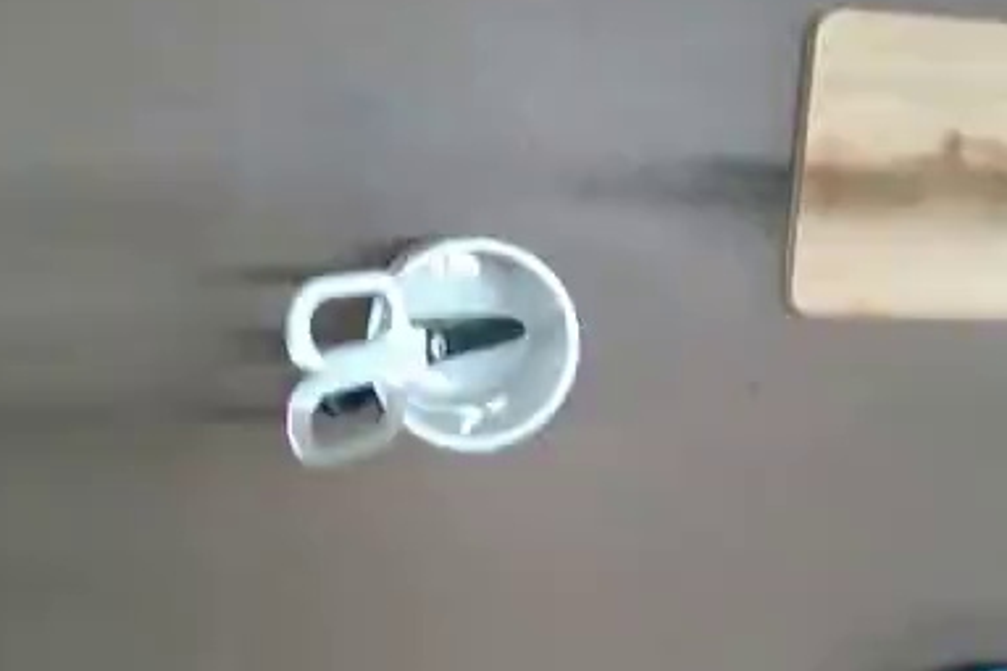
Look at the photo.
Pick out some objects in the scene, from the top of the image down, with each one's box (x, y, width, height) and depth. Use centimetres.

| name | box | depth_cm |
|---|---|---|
| white cup | [287, 237, 294, 229] | 50.8 |
| white scissors | [287, 271, 144, 195] | 44.4 |

